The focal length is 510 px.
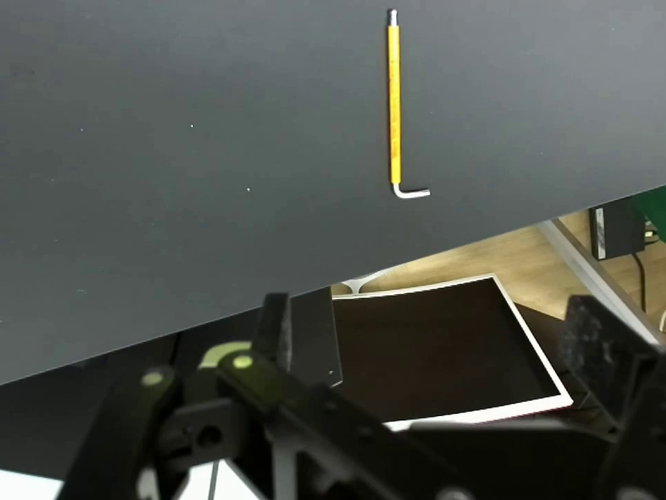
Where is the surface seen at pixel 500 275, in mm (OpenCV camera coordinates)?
(461, 70, 1401)

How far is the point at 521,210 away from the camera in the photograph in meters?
0.493

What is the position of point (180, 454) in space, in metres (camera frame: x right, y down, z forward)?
(-0.033, 0.044, 0.110)

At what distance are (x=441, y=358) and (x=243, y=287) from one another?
73.6 cm

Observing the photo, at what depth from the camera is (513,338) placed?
45.09 inches

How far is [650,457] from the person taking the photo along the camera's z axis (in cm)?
7.7

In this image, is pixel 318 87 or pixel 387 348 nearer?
pixel 318 87

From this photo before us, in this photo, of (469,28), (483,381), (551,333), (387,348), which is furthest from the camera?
(551,333)

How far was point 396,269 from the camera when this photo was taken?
4.452 ft

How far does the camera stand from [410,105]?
0.428 m

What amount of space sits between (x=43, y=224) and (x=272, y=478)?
0.447 meters

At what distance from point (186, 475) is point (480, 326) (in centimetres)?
115.5

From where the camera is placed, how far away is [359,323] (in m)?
1.289

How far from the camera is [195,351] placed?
3.846 ft

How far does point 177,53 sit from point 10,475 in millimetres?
767

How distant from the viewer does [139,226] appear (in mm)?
473

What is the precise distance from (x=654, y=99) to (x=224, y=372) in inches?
18.67

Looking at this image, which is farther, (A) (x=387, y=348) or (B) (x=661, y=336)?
(A) (x=387, y=348)

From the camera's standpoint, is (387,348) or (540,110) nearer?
(540,110)

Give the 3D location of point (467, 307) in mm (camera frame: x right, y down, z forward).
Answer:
(333, 142, 1256)

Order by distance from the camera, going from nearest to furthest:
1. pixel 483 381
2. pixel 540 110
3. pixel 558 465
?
pixel 558 465 → pixel 540 110 → pixel 483 381

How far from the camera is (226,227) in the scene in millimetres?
480

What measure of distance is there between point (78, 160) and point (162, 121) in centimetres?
8.2
